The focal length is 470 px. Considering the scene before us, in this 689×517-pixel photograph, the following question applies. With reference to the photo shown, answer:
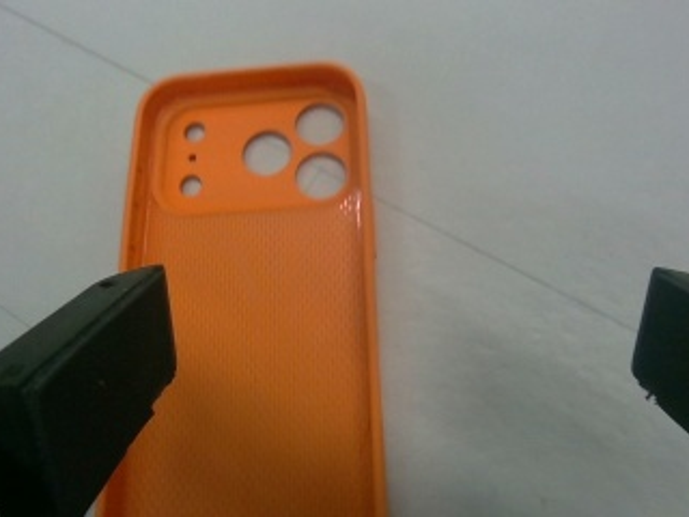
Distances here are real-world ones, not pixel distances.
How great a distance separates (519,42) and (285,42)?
8.4 cm

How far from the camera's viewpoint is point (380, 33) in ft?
0.553

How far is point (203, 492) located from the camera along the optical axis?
0.129 meters

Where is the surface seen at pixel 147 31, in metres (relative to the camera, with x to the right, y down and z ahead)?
(-0.075, -0.087, 0.180)

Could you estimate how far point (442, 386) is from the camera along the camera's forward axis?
0.429 feet

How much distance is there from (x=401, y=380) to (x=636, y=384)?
0.064 metres

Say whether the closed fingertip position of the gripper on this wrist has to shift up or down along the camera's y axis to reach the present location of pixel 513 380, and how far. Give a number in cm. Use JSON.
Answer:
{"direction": "down", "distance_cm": 2.6}

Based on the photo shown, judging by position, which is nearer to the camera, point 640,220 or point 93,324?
point 93,324

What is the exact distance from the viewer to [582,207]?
141 mm

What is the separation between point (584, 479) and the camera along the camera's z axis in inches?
4.72

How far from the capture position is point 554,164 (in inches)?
5.76

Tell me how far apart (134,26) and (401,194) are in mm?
125

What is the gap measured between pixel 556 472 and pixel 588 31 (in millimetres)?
144

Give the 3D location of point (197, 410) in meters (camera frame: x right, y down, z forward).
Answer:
(-0.042, 0.044, 0.136)

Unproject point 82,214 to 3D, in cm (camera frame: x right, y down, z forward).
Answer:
(-8.8, -1.5, 15.9)

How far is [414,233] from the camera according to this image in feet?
0.475

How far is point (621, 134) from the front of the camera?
14.7 centimetres

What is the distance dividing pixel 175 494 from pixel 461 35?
173mm

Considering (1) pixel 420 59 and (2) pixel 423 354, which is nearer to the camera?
(2) pixel 423 354

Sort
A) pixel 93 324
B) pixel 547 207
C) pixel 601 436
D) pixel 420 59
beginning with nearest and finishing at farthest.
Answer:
pixel 93 324 → pixel 601 436 → pixel 547 207 → pixel 420 59

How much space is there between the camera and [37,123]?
172 millimetres

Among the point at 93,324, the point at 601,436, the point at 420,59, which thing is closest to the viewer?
the point at 93,324

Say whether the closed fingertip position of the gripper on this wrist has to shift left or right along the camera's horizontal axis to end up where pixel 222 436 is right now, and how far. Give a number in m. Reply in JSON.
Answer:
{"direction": "left", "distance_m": 0.047}

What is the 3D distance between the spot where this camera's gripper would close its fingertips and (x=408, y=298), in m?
0.028

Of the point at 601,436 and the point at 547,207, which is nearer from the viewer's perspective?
the point at 601,436

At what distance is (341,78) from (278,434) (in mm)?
115

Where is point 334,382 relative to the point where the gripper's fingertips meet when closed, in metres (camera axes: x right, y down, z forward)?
(-0.015, 0.027, 0.022)
